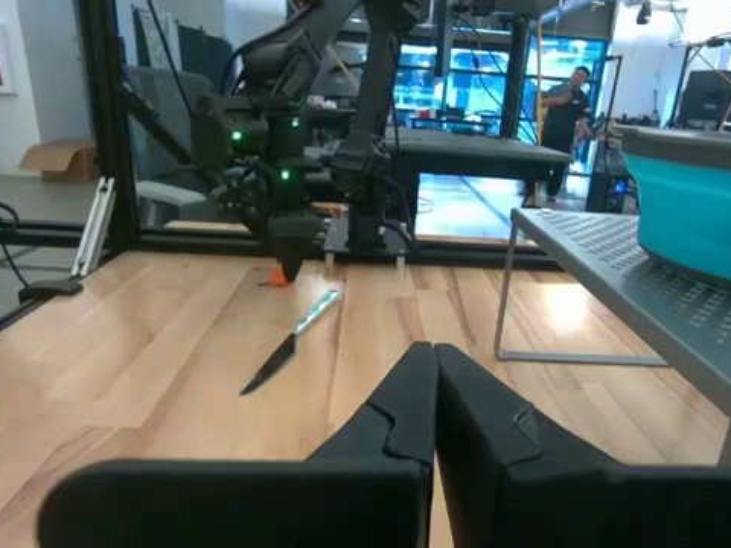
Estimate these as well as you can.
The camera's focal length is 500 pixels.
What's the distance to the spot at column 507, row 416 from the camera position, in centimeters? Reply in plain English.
Along the camera's viewing axis, the spot at column 507, row 416 is 7 centimeters out.

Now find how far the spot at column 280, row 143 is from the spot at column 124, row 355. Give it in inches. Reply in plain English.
Measured point to point, the spot at column 124, row 355 and the spot at column 280, row 143 are 11 inches apart.

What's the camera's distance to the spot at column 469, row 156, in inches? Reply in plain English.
The camera sees the spot at column 469, row 156 at a depth of 43 inches.

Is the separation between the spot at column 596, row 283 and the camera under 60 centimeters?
Yes.

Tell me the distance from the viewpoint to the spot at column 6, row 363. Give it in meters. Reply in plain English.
In this image, the depth of the spot at column 6, row 363 is roughly 0.46 meters.

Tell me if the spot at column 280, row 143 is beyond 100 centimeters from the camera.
No.

